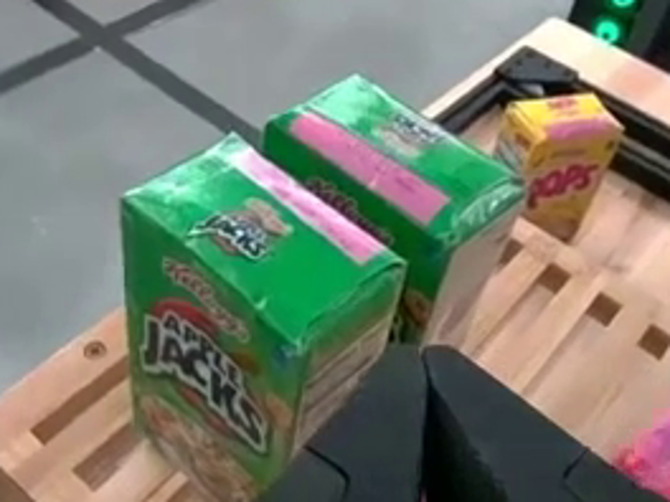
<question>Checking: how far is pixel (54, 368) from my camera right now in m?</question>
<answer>Looking through the camera, pixel (54, 368) is about 0.326 meters away.</answer>
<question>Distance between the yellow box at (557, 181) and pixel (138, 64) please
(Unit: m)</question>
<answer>The 3D distance between the yellow box at (557, 181) and pixel (138, 64) comes to 1.750 meters.</answer>
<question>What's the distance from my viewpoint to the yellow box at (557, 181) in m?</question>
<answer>The range from the camera to the yellow box at (557, 181) is 0.580 meters.</answer>
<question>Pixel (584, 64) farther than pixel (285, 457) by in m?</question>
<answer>The range offset of pixel (584, 64) beyond pixel (285, 457) is 0.585 meters.</answer>
